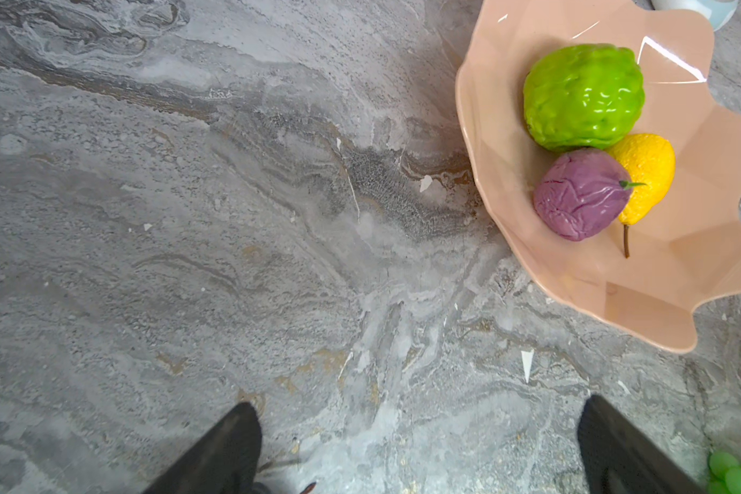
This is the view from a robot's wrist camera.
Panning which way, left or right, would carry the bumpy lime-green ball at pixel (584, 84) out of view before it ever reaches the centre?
left
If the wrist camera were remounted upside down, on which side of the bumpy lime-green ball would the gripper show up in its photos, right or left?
right
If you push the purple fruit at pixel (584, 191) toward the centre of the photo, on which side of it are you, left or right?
right
